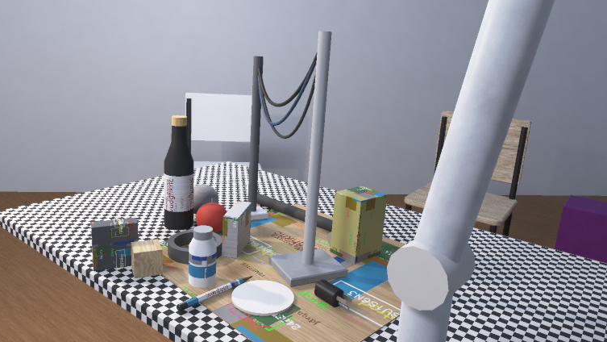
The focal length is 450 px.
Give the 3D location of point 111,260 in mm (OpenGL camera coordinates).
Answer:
(-320, -150, -747)

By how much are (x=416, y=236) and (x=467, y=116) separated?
0.133 m

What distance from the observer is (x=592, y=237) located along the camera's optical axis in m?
1.884

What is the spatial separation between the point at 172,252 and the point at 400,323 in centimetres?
44.8

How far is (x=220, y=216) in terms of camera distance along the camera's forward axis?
897 mm

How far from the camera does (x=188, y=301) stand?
654 millimetres

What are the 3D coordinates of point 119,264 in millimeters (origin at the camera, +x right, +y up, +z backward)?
(-310, -158, -755)

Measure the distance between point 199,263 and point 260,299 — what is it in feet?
0.362

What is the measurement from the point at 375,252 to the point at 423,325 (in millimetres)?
403

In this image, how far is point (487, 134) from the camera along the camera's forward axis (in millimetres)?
399

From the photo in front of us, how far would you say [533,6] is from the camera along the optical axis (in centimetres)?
36.1

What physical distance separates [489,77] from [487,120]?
0.037m

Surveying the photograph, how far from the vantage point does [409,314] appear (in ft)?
1.554

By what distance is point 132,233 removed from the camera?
0.752m

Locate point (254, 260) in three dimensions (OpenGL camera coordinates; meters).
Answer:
(-0.089, -0.161, -0.815)

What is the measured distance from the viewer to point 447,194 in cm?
42.5

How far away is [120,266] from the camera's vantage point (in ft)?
2.483

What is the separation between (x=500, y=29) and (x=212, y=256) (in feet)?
1.693

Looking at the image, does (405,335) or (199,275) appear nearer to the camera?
(405,335)
